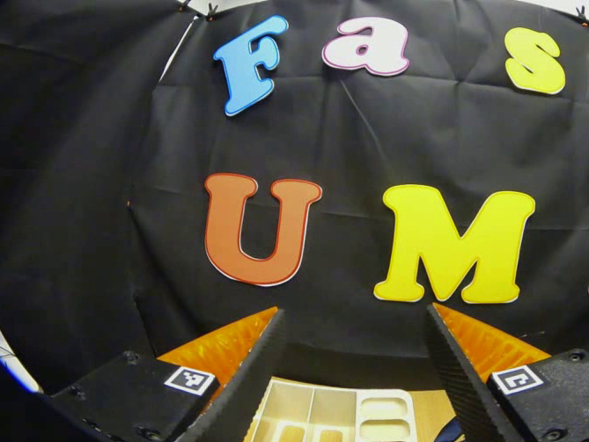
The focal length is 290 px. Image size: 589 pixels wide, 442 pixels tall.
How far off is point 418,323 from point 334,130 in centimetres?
55.3

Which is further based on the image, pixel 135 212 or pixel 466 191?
pixel 135 212

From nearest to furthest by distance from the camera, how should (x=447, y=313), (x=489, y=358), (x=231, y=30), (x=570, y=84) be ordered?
(x=489, y=358) → (x=447, y=313) → (x=570, y=84) → (x=231, y=30)

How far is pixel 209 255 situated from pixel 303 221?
0.300 meters

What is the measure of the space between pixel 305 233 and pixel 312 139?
260mm

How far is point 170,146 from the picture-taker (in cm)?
79.5

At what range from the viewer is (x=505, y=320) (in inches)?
18.70

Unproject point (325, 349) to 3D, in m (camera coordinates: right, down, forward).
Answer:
(0.056, 0.359, 0.620)

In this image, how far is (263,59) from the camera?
0.711m

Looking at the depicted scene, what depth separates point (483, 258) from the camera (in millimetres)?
498

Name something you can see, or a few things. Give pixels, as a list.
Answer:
- cream bookshelf (328, 432)

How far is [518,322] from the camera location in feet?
1.496

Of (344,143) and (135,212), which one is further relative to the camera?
(135,212)

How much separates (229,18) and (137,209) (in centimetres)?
82.4

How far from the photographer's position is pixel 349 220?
617mm

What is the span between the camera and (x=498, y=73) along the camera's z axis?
462 mm

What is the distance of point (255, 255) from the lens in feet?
2.329

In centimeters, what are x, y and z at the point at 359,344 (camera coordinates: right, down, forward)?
(13.5, 33.7, 59.1)
